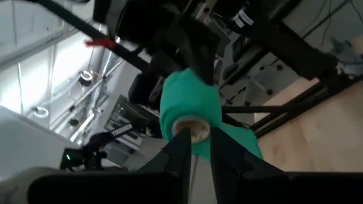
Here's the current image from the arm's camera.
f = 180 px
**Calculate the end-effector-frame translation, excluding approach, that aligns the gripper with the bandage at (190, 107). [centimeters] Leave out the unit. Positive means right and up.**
(-0.5, +0.4)

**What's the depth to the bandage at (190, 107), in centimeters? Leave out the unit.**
13.7

